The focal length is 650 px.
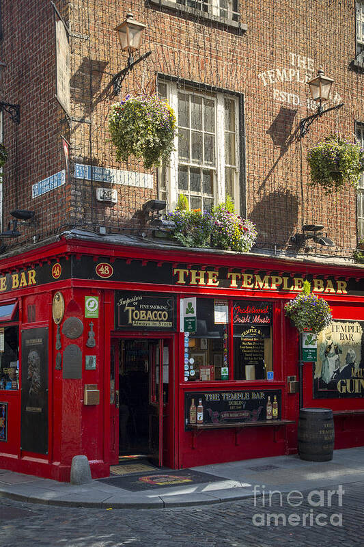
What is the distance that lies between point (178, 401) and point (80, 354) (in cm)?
220

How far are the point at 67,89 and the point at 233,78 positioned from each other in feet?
12.8

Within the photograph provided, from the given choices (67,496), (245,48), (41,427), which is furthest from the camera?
(245,48)

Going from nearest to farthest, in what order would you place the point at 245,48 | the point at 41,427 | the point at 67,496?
the point at 67,496 < the point at 41,427 < the point at 245,48

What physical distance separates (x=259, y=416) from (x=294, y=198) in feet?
15.7

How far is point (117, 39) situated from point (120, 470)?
7958 mm

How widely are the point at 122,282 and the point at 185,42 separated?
5175mm

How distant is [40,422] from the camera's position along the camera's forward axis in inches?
457

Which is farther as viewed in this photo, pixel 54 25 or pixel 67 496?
pixel 54 25

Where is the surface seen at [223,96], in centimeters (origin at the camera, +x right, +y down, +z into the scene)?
(87, -372, 1361)

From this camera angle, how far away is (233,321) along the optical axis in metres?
13.0

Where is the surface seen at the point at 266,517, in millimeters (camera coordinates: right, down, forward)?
(1105, 3176, 8461)

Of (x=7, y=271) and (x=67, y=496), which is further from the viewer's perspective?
(x=7, y=271)

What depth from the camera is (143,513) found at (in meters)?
8.79

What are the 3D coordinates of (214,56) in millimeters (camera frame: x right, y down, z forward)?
(679, -4493, 13438)

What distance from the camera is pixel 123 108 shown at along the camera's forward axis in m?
11.4

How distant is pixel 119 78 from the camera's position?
12016 mm

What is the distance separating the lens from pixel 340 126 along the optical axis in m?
15.3

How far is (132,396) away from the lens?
531 inches

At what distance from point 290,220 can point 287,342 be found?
8.77ft

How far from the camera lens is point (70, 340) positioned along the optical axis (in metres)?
11.1

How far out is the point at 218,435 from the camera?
12.5m

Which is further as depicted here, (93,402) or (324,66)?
(324,66)
